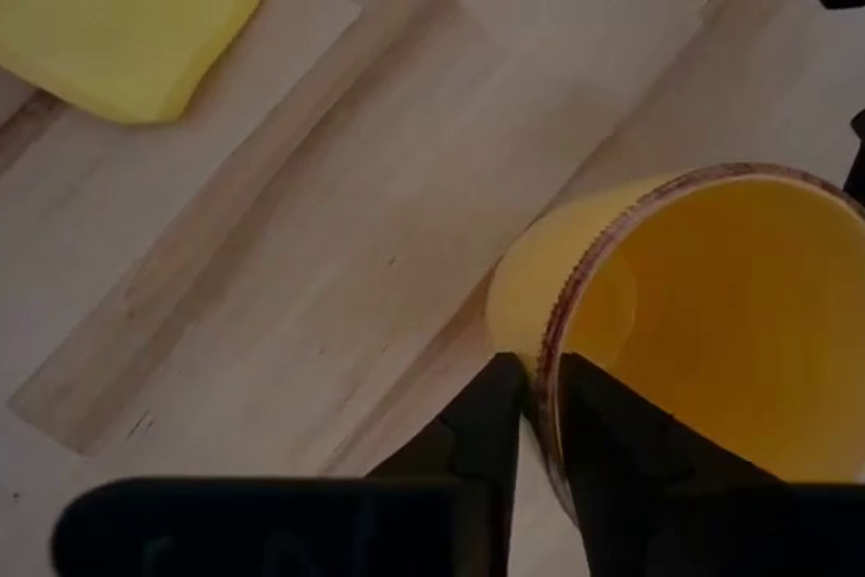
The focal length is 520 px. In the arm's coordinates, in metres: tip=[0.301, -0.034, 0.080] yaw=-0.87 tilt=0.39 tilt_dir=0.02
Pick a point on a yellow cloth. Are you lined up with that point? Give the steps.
Yellow cloth: pixel (119, 55)
Spot straight below the gripper: (467, 335)
Gap right in the picture ≈ -0.104 m
Gap up in the picture ≈ 0.086 m
Picture right, in the arm's axes = (cos(yaw), sin(yaw)) = (cos(-0.87), sin(-0.87)) = (0.645, -0.764)
Picture up, in the arm's axes = (-sin(yaw), cos(yaw)) = (0.764, 0.645)
Move = gap right · picture right + gap up · picture up = -0.104 · (0.645, -0.764) + 0.086 · (0.764, 0.645) = (-0.001, 0.135) m
New position = tip + move = (0.301, -0.034) + (-0.001, 0.135) = (0.300, 0.101) m
Length of the move = √((-0.001)² + 0.135²) = 0.135 m
Lined up (within 0.02 m)? 0.135 ≥ 0.02, so no
